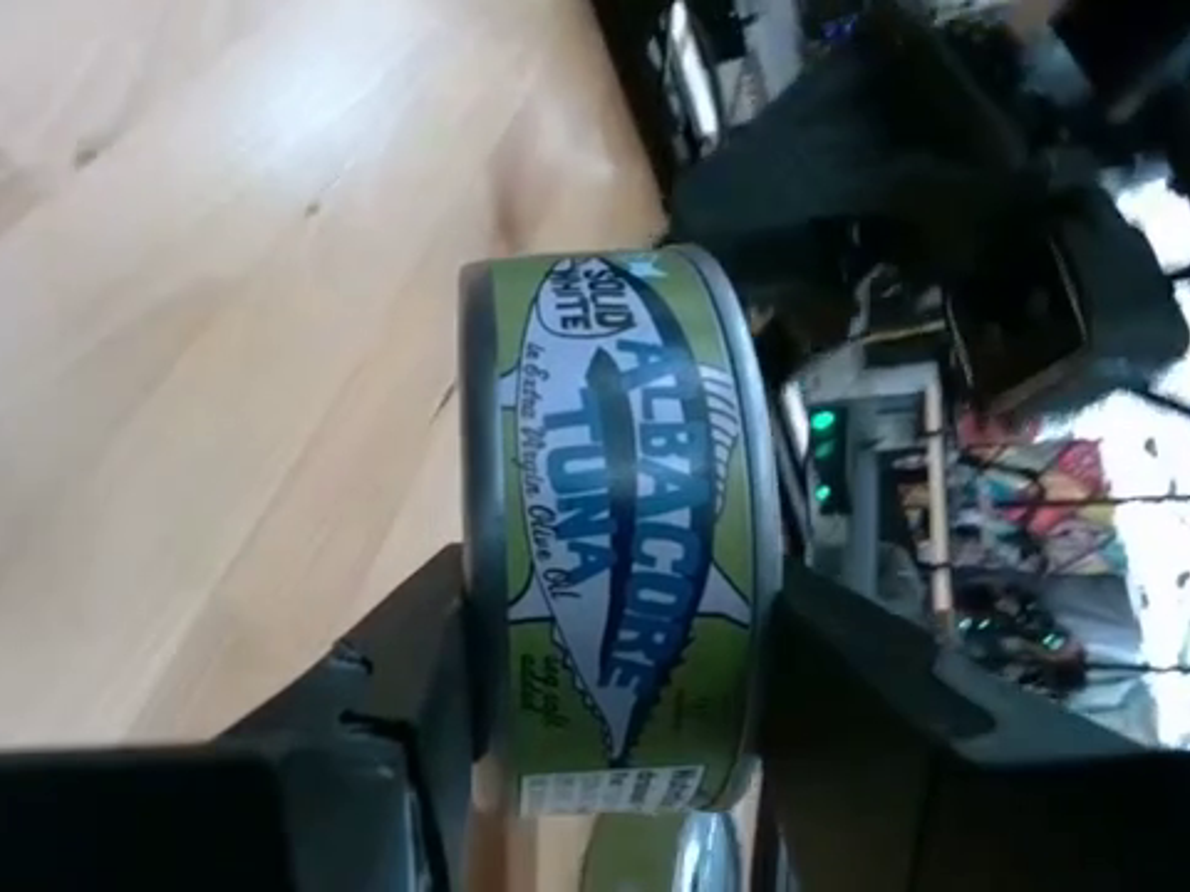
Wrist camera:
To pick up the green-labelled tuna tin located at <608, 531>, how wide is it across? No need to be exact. 34 mm
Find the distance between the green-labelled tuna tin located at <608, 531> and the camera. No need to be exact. 86 mm
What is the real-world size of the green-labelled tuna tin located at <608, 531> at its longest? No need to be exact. 67 mm
